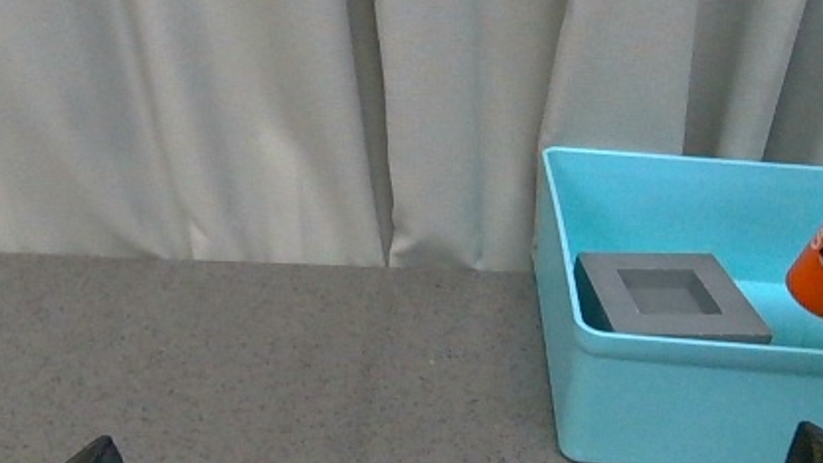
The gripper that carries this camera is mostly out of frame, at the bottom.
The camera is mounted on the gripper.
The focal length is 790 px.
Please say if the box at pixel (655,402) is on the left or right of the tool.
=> right
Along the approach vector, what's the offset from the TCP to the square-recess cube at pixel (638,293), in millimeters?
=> 354 mm
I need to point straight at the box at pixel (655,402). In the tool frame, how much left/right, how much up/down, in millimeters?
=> 147 mm right, 193 mm down
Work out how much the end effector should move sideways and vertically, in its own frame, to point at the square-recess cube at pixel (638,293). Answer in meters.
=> 0.158 m right, 0.170 m down
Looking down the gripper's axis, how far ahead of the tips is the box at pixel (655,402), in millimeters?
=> 270 mm
